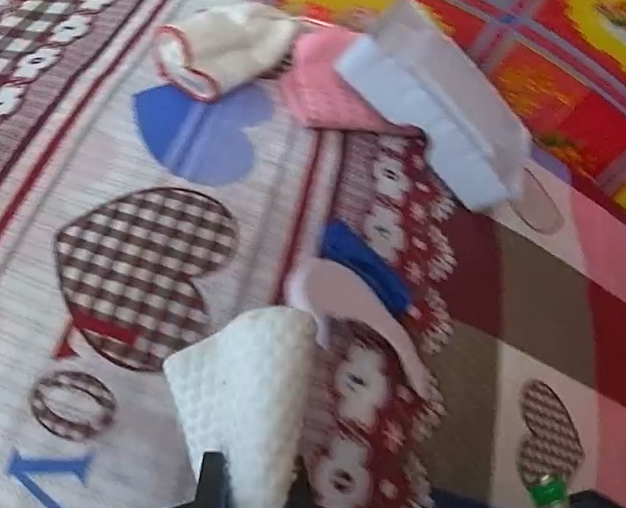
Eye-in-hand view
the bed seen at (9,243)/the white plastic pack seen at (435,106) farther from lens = white plastic pack
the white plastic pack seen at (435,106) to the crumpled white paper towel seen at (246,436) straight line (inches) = 7.3
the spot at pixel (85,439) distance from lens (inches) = 5.7
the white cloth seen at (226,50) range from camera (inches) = 9.4
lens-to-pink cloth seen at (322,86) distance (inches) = 9.7
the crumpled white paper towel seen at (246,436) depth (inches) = 4.1
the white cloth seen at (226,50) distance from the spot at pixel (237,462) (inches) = 8.1
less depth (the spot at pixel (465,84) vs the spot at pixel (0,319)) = spot at pixel (0,319)
